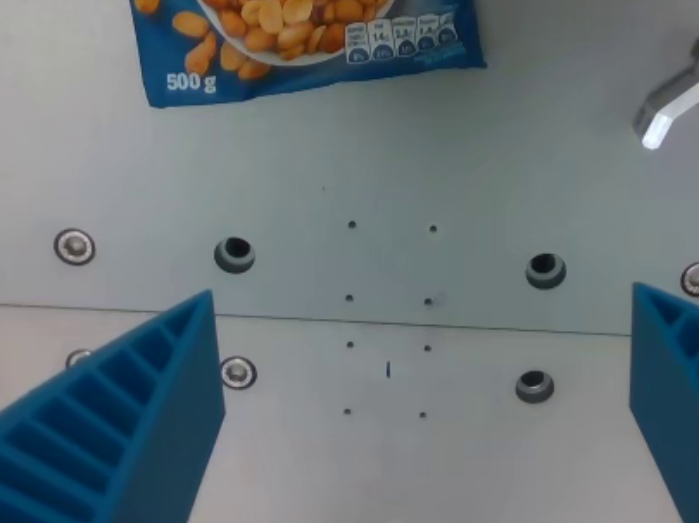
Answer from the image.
Please determine how far apart the spot at (585, 87) and the worktop located at (12, 159) are. (in inches) Just the number.
10

Please determine how far apart the spot at (218, 0) and the spot at (263, 478) are. (in inches) Just the number.
10

Please determine how far apart the spot at (646, 88) and the spot at (380, 252) are. (in inches) Just the number.
5

Please determine how far apart the spot at (261, 461) and the spot at (75, 6) are. (in inches) Just the number.
9

For this image, determine the depth of the worktop located at (12, 159). (in inches) Just the number.
18

Which has the larger distance to the camera, the spot at (585, 87) or the spot at (263, 478)?
spot at (263, 478)

